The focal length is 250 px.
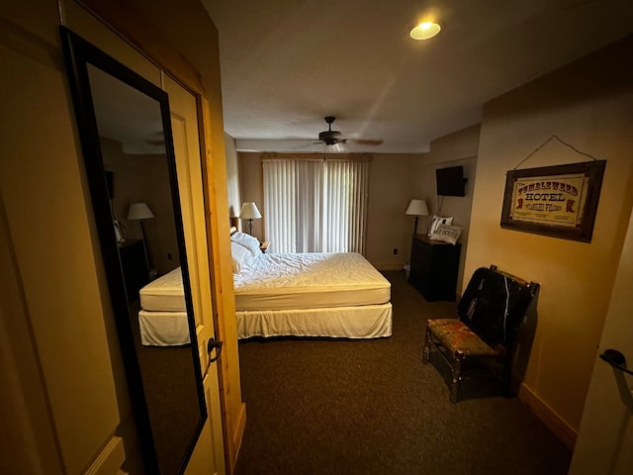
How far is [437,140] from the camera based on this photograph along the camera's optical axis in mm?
4078

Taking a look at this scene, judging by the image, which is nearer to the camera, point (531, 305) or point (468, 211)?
point (531, 305)

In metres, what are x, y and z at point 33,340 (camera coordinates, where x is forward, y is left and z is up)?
(0.42, 0.48, -0.17)

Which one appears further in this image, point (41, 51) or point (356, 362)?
point (356, 362)

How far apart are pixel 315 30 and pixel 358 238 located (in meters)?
4.08

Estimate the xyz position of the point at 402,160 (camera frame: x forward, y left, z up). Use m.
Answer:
(4.97, -1.70, 1.52)

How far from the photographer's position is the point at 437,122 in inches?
121

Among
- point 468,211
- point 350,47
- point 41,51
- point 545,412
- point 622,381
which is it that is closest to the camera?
point 41,51

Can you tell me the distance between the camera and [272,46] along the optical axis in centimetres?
148

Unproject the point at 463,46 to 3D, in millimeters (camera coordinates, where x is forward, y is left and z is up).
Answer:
(1456, -855, 1114)

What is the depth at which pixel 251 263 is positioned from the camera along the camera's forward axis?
135 inches

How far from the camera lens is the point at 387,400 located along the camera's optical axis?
2.05 metres

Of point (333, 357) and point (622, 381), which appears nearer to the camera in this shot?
point (622, 381)

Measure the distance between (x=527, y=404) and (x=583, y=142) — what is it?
1.97m

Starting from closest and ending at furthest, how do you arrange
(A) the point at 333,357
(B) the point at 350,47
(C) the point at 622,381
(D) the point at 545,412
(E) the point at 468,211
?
1. (C) the point at 622,381
2. (B) the point at 350,47
3. (D) the point at 545,412
4. (A) the point at 333,357
5. (E) the point at 468,211

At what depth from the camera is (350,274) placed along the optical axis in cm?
298

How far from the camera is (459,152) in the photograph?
3.55m

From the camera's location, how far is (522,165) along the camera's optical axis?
1.97m

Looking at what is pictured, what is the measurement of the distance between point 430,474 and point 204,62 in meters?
2.59

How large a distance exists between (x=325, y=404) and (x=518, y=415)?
4.87 ft

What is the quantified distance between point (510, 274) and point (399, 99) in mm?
1821

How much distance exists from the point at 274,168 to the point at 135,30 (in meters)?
4.20

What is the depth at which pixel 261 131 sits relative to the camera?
3.58 meters
